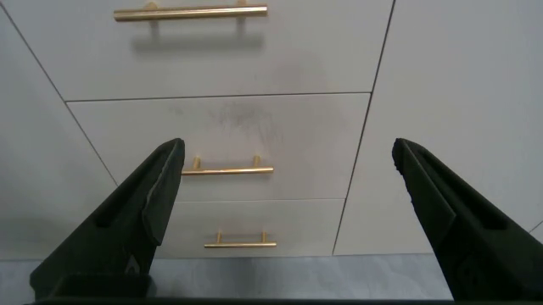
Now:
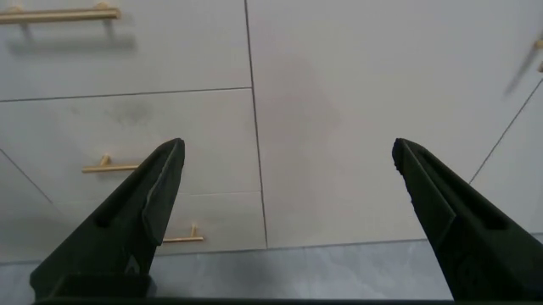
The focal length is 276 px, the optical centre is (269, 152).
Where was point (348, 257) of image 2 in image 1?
[408, 265]
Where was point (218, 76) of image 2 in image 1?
[341, 79]
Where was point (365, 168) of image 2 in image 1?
hidden
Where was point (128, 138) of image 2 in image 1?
[224, 141]
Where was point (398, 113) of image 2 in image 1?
[515, 121]
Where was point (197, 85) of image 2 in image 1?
[315, 88]
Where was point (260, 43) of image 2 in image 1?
[398, 45]
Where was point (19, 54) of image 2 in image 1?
[140, 53]
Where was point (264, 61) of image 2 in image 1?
[395, 64]
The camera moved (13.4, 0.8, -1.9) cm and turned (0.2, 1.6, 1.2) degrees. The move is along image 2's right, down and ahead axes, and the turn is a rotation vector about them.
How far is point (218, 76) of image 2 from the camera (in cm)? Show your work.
Match in image 1: (341, 79)
Lens distortion: small
With the camera's turn undone = (341, 79) rotated by (-0.2, -1.6, -1.2) degrees = (331, 79)
Disparity in x = 331 - 218 = 113 px
Pixels from centre = 331 - 269 = 62 px
Depth = (focal length * move right - pixels from centre * move ahead) / disparity = (276 * 13.4 - 62 * (-1.9)) / 113 = (3698.4 - (-117.8)) / 113 = 3816.2 / 113 = 33.8 cm
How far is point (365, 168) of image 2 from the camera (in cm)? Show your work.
Match in image 1: hidden, so can't triangulate
Depth by eye: about 47.3 cm
